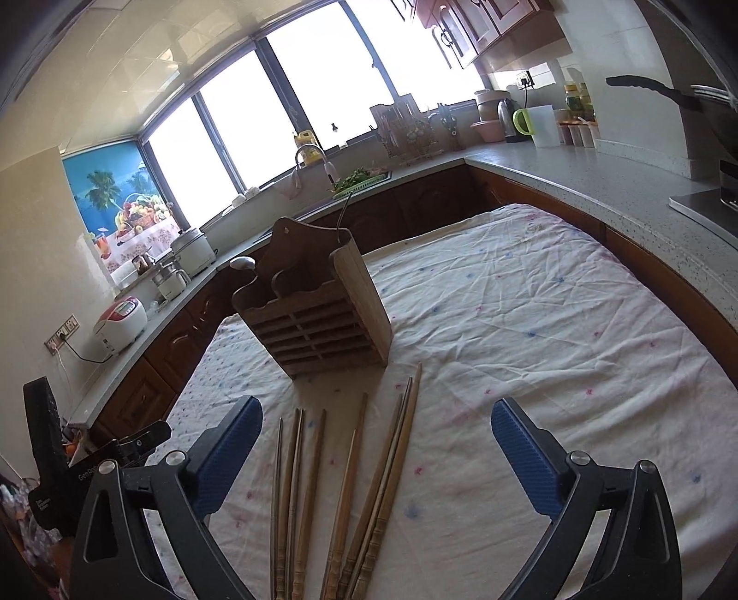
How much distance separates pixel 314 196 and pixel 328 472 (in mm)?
1778

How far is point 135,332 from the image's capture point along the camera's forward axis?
1011mm

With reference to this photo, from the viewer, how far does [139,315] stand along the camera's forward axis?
103.9 centimetres

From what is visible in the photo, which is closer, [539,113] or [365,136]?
[539,113]

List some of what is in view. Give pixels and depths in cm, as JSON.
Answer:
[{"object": "grey counter", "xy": [600, 185], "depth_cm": 34.8}, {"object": "wooden slatted utensil holder", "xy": [318, 319], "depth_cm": 29.3}]

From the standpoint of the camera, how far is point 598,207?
1.007 feet

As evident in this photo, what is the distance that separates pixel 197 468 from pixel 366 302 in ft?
0.815

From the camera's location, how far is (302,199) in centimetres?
172.4

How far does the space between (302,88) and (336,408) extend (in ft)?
6.876

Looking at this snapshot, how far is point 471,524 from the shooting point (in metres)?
0.147

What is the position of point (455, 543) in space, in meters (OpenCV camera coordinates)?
(0.054, 0.151, 0.139)

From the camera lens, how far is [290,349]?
1.084ft

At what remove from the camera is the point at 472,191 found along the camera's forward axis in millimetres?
1142

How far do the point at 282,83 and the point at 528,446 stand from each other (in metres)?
2.259

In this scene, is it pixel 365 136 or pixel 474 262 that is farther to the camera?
pixel 365 136

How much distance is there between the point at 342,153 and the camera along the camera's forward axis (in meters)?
1.548

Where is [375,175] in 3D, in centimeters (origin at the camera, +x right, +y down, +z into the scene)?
(0.2, -73.7, 135.8)

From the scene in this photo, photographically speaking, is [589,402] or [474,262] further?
[474,262]
